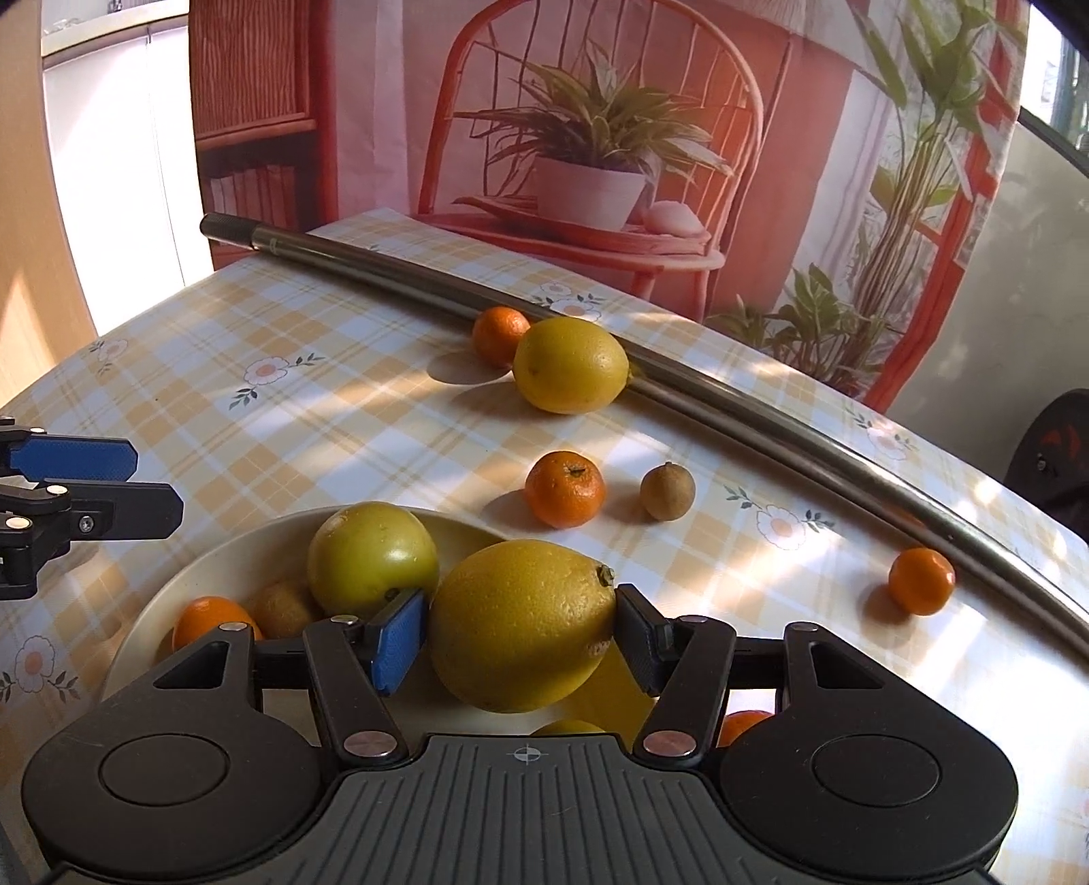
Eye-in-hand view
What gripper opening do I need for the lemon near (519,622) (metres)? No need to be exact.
0.05 metres
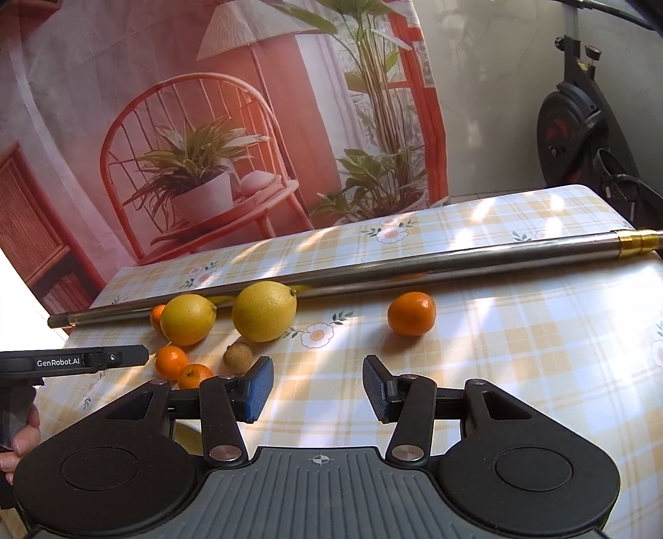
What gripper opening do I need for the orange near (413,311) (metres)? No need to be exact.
0.04 metres
